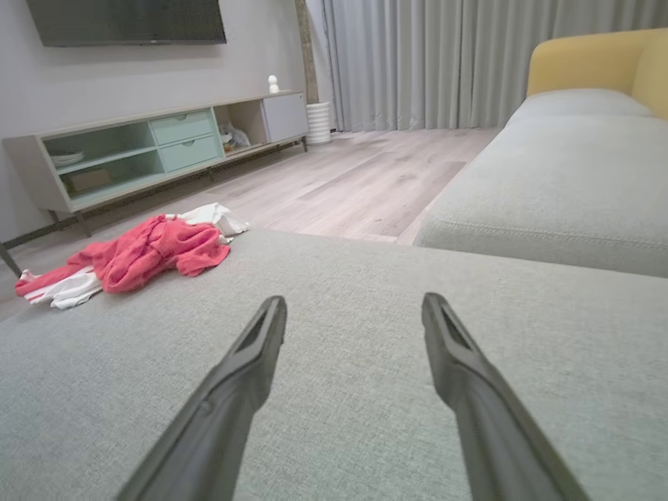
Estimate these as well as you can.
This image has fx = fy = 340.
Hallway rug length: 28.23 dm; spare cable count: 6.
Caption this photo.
Gripper near crumpled clothing in a living room

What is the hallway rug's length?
28.23 dm

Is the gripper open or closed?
The gripper is open.

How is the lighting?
Bright and fairly even

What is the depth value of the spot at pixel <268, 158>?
roughly 308.4 centimetres

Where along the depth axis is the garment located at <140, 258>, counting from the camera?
roughly 39.0 centimetres

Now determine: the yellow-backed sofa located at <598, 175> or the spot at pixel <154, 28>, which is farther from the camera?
the spot at pixel <154, 28>

